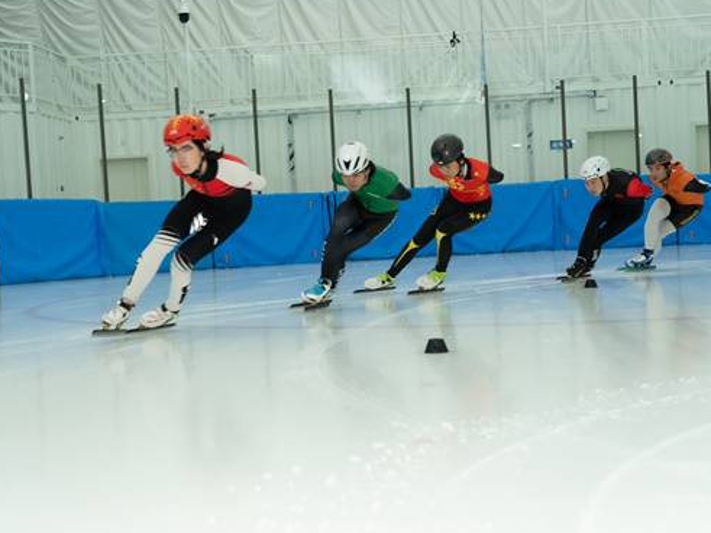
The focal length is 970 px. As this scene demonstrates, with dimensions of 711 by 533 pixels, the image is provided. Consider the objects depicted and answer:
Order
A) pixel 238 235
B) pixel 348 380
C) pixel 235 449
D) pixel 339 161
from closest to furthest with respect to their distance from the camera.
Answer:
pixel 235 449 → pixel 348 380 → pixel 339 161 → pixel 238 235

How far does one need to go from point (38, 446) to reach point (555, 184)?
15.0m

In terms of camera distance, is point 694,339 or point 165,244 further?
point 165,244

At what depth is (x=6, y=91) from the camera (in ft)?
59.4

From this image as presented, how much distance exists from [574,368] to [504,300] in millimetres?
3535

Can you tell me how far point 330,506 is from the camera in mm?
2109

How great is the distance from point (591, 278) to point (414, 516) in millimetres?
7293

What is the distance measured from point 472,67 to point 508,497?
60.9 ft

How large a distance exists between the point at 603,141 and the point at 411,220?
5.80 metres

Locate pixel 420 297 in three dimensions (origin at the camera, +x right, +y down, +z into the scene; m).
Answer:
(0.54, 0.26, 8.14)

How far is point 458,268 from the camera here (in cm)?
1248

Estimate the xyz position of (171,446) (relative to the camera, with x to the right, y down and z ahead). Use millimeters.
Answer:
(-527, 516, 2769)

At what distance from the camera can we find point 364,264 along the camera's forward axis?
1542cm

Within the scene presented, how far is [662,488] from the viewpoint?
7.05 feet

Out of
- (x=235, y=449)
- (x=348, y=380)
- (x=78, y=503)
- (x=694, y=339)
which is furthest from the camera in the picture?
(x=694, y=339)

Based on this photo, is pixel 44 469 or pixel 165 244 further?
pixel 165 244

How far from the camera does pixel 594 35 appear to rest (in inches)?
794

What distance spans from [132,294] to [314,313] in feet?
4.63

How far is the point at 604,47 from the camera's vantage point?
2005cm

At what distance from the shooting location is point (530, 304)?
273 inches

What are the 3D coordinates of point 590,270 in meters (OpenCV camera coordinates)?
(2.30, 0.04, 9.62)

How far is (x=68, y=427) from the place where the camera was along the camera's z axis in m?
3.09

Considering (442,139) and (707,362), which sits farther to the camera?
(442,139)
